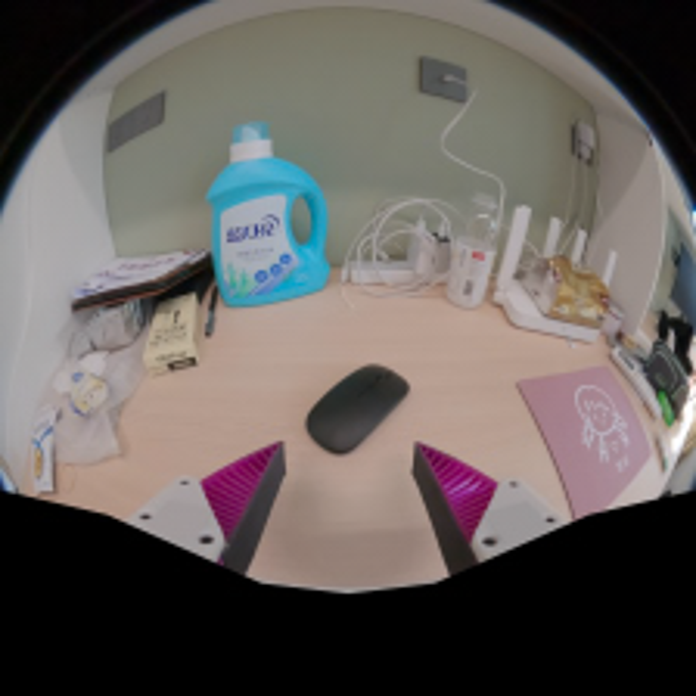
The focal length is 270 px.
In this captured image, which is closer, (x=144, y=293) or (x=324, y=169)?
(x=144, y=293)

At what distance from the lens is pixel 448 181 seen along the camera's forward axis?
39.7cm

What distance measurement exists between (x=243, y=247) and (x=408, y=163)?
1.004 feet

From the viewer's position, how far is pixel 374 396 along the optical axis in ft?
0.820

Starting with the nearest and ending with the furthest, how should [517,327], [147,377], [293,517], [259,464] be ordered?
[259,464]
[293,517]
[147,377]
[517,327]

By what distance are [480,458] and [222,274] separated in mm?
399

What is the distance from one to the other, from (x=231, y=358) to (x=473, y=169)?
50.9 centimetres

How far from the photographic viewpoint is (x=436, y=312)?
40.1 centimetres

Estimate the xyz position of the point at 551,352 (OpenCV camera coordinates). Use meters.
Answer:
(0.314, 0.009, 0.334)

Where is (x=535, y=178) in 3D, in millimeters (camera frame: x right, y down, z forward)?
(385, -346, 367)

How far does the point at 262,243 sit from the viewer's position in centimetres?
34.3

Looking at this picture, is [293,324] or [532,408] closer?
[532,408]

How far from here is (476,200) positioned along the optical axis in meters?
0.313

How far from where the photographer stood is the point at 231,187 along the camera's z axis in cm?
28.2

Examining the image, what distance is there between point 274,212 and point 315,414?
26.4cm

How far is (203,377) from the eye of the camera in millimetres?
287

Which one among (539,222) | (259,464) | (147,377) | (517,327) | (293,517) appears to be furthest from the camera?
(539,222)

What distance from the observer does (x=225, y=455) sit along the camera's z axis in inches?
8.49

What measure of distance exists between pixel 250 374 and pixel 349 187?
342 millimetres

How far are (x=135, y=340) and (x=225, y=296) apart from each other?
0.551ft

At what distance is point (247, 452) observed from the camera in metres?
0.221

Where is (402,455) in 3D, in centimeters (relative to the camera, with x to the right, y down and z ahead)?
(4.8, 9.6, 22.5)

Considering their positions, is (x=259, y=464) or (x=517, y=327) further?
(x=517, y=327)
